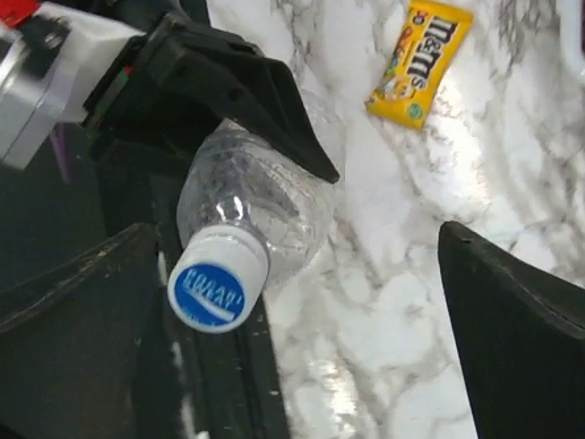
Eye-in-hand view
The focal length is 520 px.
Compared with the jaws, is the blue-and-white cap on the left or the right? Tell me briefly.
Should be left.
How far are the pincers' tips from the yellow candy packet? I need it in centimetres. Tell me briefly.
Estimated at 38 cm.
